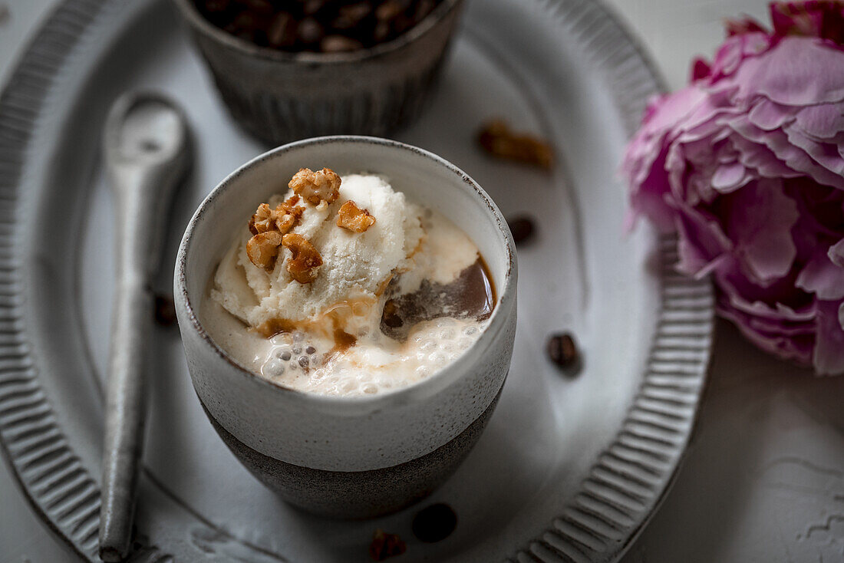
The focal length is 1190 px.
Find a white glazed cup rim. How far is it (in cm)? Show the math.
Location: (374, 398)
Opposite edges: (177, 269), (514, 297)
Size in the image = √((514 − 177)² + (297 − 269)²) = 338 px
Actual size ≈ 7.5 cm
Distance from the camera = focal length × actual size / size in the image = 1190 × 7.5 / 338 = 26.4 cm
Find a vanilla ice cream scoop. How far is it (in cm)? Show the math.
Location: (336, 250)
Opposite edges: (225, 305), (422, 212)
Size in the image = √((422 − 225)² + (305 − 212)²) = 218 px
Actual size ≈ 5.2 cm
Distance from the camera = focal length × actual size / size in the image = 1190 × 5.2 / 218 = 28.4 cm
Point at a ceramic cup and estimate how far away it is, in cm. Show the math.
Location: (347, 427)
Opposite edges: (337, 136), (357, 515)
Size in the image = √((357 − 337)² + (515 − 136)²) = 380 px
Actual size ≈ 8.7 cm
Distance from the camera = focal length × actual size / size in the image = 1190 × 8.7 / 380 = 27.2 cm
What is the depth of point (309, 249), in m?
0.279
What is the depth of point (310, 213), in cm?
28.6
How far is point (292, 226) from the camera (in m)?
0.284
